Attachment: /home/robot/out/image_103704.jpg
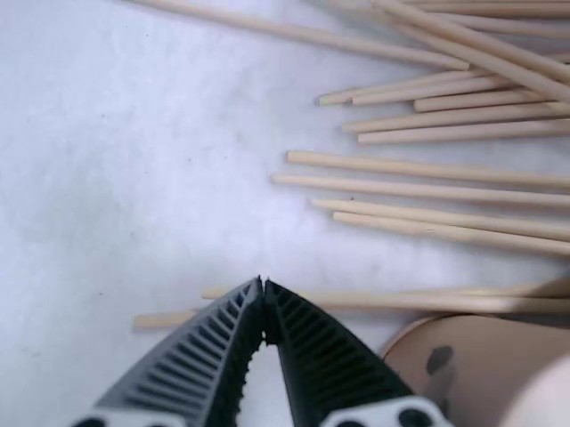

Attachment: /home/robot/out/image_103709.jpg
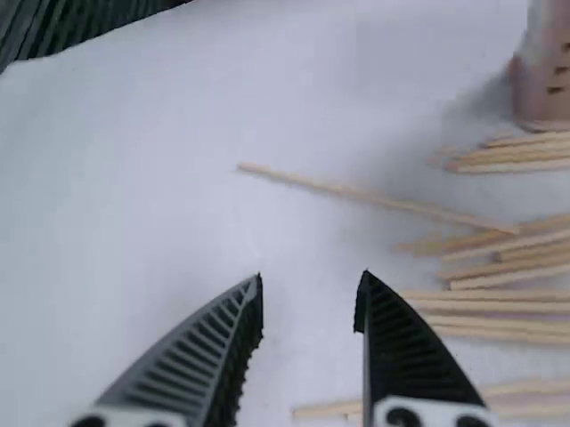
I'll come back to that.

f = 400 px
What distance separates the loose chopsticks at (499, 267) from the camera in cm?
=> The camera depth at the loose chopsticks at (499, 267) is 20.3 centimetres.
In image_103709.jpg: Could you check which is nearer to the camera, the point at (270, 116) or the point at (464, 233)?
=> Of the point at (270, 116) and the point at (464, 233), nearest the camera position is the point at (464, 233).
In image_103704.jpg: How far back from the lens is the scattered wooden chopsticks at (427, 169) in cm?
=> The scattered wooden chopsticks at (427, 169) are at a depth of 15.3 centimetres.
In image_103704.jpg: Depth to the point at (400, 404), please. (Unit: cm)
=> The distance from the camera to the point at (400, 404) is 7.4 centimetres.
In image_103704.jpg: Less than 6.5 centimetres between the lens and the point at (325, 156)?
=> nope
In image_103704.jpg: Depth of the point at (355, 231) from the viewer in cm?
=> From the lens, the point at (355, 231) is about 15.3 centimetres away.
